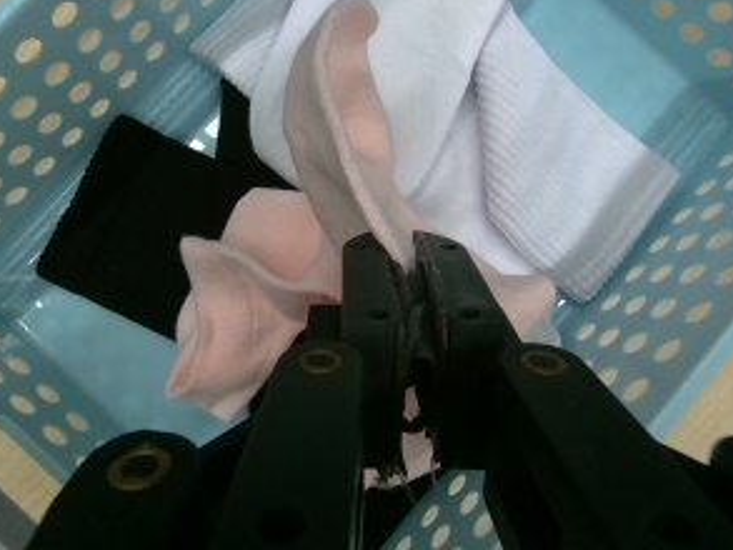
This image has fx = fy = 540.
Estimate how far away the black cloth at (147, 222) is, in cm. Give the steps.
Real size ≈ 10.1 cm
Edges: (88, 299), (244, 98)
Apparent size = √((244 − 88)² + (299 − 98)²) = 254 px
Depth = focal length × real size / apparent size = 540 × 10.1 / 254 = 21.5 cm
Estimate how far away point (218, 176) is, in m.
0.213
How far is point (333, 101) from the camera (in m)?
0.137
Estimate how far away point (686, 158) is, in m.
0.233
